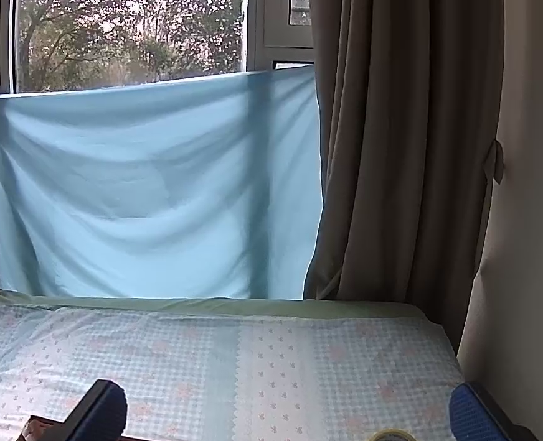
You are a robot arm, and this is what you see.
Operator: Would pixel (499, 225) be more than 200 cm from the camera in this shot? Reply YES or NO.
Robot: NO
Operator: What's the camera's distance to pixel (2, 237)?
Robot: 124.0 cm.
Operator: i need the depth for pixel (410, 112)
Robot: I'd say 87.2 cm.
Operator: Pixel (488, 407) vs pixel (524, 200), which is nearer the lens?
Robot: Pixel (488, 407) is closer.
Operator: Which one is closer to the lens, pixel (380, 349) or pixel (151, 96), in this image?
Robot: I'd say pixel (380, 349).
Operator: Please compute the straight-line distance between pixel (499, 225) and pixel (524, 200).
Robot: They're about 12.4 cm apart.
